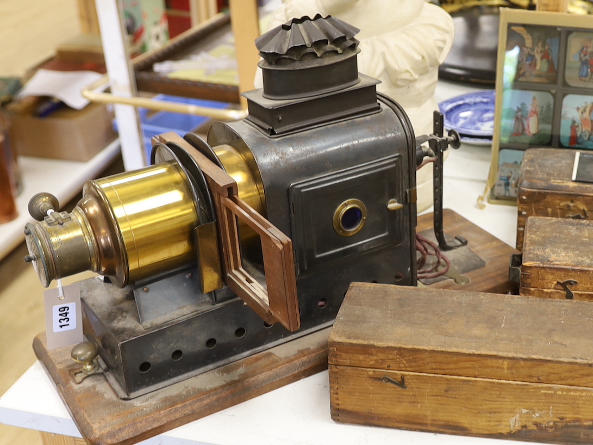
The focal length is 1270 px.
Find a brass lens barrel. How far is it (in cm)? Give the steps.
Position in the image: (132, 223)
Opposite edges: (33, 261), (257, 175)
Size in the image = √((257 - 33)² + (261 - 175)²) = 240 px
Real size ≈ 25.5 cm
Depth = focal length · real size / size in the image = 1270 · 25.5 / 240 = 134.9 cm
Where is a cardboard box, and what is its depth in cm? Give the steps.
Position in the image: (64, 133)
Opposite edges: (13, 138), (113, 128)
Size in the image = √((113 - 13)² + (138 - 128)²) = 100 px
Real size ≈ 20.2 cm
Depth = focal length · real size / size in the image = 1270 · 20.2 / 100 = 256.5 cm
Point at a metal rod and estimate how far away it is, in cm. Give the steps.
Position in the image: (162, 104)
Opposite edges: (82, 91), (245, 116)
Size in the image = √((245 - 82)² + (116 - 91)²) = 165 px
Real size ≈ 28.4 cm
Depth = focal length · real size / size in the image = 1270 · 28.4 / 165 = 218.6 cm
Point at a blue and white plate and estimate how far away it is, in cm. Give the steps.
Position in the image: (470, 113)
Opposite edges: (438, 109), (494, 116)
Size in the image = √((494 - 438)² + (116 - 109)²) = 56 px
Real size ≈ 8.7 cm
Depth = focal length · real size / size in the image = 1270 · 8.7 / 56 = 197.3 cm
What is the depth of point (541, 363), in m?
1.34
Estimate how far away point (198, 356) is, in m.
1.43
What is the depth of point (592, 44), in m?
1.74
